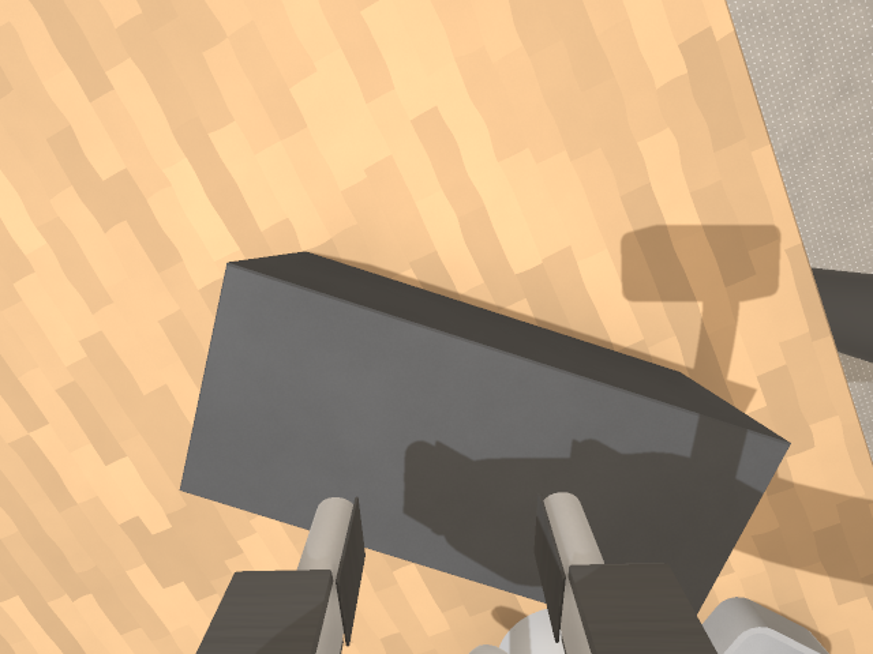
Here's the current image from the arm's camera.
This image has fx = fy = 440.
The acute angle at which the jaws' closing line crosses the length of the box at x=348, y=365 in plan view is 19°.
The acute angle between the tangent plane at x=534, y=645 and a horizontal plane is 87°.
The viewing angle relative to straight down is 13°.
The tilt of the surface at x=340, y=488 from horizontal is 0°.
